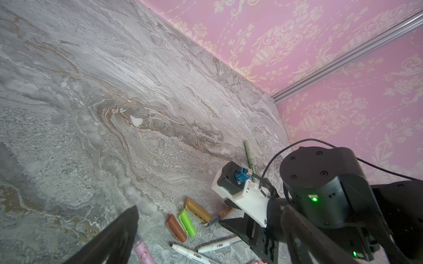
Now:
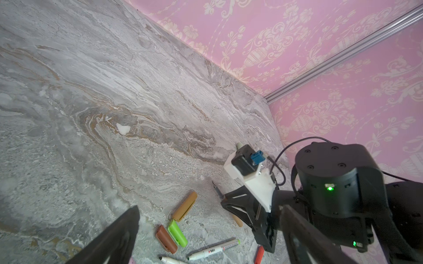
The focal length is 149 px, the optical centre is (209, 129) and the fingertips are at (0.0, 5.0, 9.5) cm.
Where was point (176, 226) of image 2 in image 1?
[186, 216]
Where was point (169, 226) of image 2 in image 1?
[179, 216]
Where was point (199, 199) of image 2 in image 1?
[207, 192]
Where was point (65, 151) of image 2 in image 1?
[84, 139]
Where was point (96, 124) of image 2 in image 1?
[112, 115]
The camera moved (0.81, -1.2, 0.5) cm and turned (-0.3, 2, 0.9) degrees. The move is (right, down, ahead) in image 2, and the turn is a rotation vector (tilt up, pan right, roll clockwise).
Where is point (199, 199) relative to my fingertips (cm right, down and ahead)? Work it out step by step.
In image 1: (207, 192)
Lens distortion: small
With the camera's turn undone = (207, 192) rotated by (0.3, -2, -0.9) degrees = (203, 191)
Disparity in y = 191 - 199 = -8 px, too small to triangulate
Depth by eye ≈ 29.6 cm
Right of the camera ≈ -2.1 cm
Down from the camera ≈ 13.0 cm
From the fingertips = (right, down, depth) - fingertips = (-2.1, 13.0, 29.6) - (0.0, 5.0, 9.5) = (-2.1, 8.0, 20.1) cm
Is that point where the fingertips would close? no
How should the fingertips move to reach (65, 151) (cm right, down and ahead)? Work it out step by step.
In image 1: (84, 139)
Lens distortion: small
With the camera's turn undone = (84, 139) rotated by (0.3, -2, -0.9) degrees = (75, 141)
Disparity in x = 75 - 65 = 10 px
Pixels from centre = 75 - 209 = -134 px
Depth = (focal length × move right - pixels from centre × move ahead) / disparity = (149 × 0.81 - (-134) × 0.5) / 10 = (120.69 - (-67)) / 10 = 187.69 / 10 = 18.8 cm
Right of the camera ≈ -18.3 cm
Down from the camera ≈ 2.6 cm
From the fingertips = (right, down, depth) - fingertips = (-18.3, 2.6, 18.8) - (0.0, 5.0, 9.5) = (-18.3, -2.4, 9.3) cm
Is that point where the fingertips would close? no
